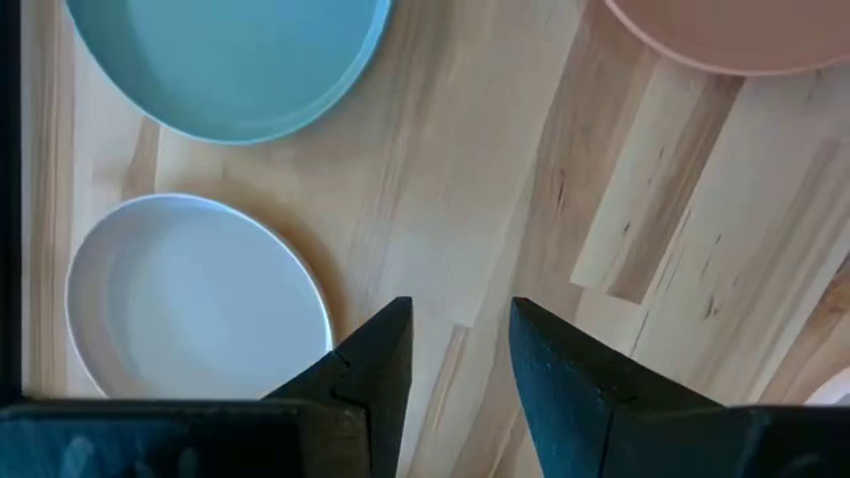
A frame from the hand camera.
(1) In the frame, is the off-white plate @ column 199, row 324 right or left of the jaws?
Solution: left
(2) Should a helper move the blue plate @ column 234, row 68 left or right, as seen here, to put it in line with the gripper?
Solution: right
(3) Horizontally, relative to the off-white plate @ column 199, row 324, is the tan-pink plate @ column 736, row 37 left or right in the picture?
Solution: right
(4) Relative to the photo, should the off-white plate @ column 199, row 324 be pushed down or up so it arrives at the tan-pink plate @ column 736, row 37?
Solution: up
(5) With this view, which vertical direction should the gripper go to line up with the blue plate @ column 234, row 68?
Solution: up
